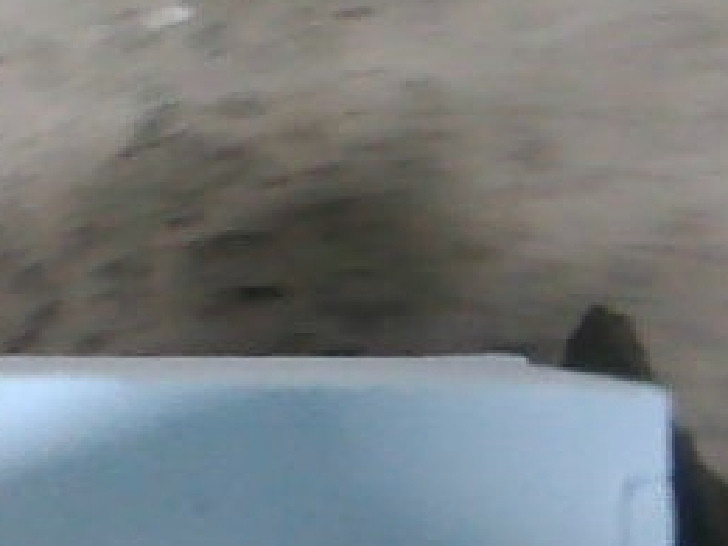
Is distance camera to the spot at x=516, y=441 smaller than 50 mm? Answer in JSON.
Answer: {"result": false}
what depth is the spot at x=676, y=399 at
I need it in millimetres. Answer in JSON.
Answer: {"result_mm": 173}
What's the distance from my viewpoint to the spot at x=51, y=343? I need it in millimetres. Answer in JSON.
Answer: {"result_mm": 172}
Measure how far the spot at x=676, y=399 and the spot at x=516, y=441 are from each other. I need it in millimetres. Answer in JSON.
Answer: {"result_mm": 87}
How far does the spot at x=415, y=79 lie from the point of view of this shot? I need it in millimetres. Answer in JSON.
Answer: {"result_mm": 172}
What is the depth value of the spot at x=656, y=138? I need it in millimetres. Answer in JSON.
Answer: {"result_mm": 173}
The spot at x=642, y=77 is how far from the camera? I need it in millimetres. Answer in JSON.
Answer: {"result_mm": 172}
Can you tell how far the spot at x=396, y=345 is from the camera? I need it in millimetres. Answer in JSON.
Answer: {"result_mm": 172}
